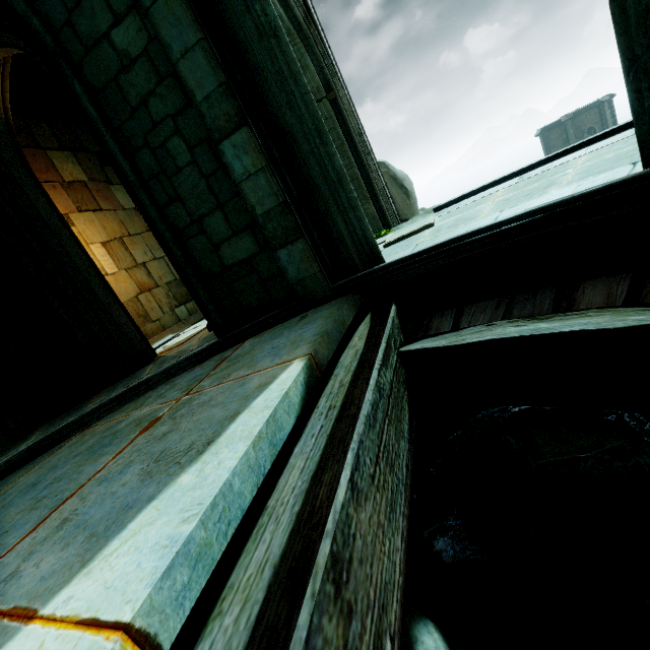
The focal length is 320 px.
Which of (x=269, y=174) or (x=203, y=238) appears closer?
(x=269, y=174)

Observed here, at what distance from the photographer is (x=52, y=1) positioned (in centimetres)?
327

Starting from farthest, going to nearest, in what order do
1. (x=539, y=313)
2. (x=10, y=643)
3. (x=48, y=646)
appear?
(x=539, y=313) > (x=10, y=643) > (x=48, y=646)

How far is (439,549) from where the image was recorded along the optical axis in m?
3.62

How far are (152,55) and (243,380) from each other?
3.35 m

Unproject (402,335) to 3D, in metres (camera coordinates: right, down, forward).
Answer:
(0.69, 0.10, 2.90)

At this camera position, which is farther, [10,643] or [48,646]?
[10,643]

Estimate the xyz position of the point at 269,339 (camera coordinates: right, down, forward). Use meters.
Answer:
(-0.57, 0.15, 3.34)

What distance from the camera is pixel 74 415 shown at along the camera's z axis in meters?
4.39

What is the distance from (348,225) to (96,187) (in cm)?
797

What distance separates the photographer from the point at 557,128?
3669 cm

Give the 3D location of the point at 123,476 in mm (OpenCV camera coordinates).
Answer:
(-1172, 883, 1890)

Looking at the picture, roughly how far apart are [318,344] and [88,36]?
397 cm

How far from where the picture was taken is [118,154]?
3648mm

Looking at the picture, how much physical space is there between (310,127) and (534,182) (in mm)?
2918

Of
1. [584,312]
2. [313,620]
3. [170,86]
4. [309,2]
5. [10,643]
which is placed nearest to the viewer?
[313,620]

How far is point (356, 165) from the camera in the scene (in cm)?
723

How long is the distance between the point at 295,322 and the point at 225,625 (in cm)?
272

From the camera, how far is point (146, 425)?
262 centimetres

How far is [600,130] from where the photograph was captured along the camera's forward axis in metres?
35.2

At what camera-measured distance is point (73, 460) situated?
106 inches

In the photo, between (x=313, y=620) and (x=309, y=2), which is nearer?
(x=313, y=620)

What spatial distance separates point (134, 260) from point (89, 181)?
2.13 m
